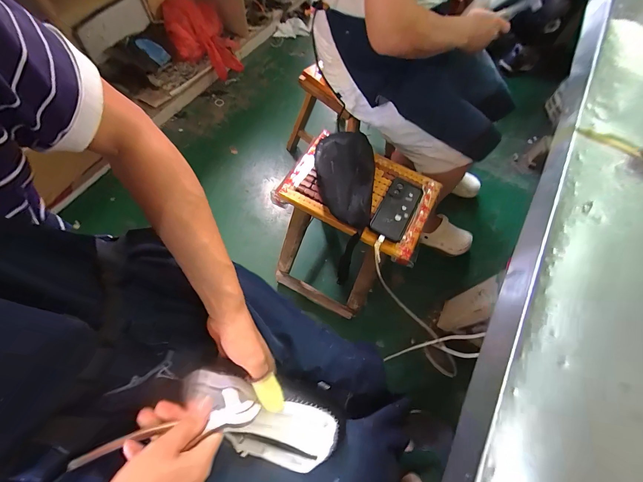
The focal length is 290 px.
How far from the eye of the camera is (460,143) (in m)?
0.777

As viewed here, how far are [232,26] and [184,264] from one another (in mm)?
1563

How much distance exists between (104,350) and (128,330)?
31 millimetres

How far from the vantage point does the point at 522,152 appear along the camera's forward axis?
134.8 centimetres

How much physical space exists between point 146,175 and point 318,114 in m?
1.357

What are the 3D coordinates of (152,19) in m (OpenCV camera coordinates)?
(-0.762, -1.003, 1.307)

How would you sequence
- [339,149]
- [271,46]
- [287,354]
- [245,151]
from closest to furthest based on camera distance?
1. [287,354]
2. [339,149]
3. [245,151]
4. [271,46]

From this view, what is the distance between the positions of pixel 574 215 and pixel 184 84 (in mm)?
1545

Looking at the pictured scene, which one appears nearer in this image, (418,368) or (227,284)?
(227,284)

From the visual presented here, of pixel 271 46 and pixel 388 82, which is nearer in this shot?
pixel 388 82

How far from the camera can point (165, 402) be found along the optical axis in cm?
34.0

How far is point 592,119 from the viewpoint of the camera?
0.521m

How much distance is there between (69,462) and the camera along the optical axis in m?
0.292

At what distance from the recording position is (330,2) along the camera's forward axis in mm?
708

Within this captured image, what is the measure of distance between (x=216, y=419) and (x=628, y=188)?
69.4 cm

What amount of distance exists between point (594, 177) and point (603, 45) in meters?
0.408

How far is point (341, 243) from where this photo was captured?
1059 mm

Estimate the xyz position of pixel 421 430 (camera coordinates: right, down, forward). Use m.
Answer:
(0.316, 0.600, 0.915)

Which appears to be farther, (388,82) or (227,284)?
(388,82)

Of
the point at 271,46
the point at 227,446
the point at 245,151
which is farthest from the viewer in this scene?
the point at 271,46

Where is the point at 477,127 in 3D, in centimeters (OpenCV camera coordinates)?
(41.3, -30.0, 76.4)

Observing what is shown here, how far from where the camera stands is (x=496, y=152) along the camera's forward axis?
1358mm

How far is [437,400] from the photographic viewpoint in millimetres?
933
